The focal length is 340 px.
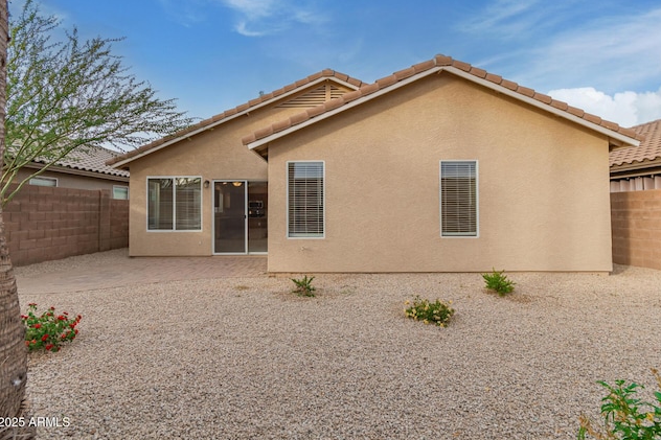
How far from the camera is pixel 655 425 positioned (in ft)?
5.36

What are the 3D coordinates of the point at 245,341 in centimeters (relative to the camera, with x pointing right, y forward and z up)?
(-115, 460, -164)

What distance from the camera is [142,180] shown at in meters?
12.0

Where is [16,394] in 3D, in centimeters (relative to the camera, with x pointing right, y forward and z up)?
(-190, 206, -105)

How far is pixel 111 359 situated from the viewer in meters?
4.05

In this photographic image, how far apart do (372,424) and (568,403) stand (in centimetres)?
184

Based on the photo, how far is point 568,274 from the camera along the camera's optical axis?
874cm

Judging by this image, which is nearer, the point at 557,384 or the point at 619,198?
the point at 557,384

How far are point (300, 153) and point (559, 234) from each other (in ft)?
22.8

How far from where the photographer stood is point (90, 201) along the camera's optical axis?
1287cm

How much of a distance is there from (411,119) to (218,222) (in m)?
7.61

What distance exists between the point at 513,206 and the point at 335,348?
21.9 ft

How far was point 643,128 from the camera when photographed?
50.8ft

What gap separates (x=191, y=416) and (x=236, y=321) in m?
2.60

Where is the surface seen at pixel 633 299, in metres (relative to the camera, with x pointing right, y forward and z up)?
(5.91, 6.65, -1.55)

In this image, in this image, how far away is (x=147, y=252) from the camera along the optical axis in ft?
39.7

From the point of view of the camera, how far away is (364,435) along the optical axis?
263 cm

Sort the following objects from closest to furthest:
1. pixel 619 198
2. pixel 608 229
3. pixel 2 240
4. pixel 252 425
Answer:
1. pixel 2 240
2. pixel 252 425
3. pixel 608 229
4. pixel 619 198

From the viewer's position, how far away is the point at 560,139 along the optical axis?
870 cm

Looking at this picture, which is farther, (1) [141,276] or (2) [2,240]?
(1) [141,276]

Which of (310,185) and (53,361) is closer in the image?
(53,361)

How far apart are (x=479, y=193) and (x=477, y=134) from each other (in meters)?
1.55

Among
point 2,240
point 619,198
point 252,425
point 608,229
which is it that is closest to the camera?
point 2,240
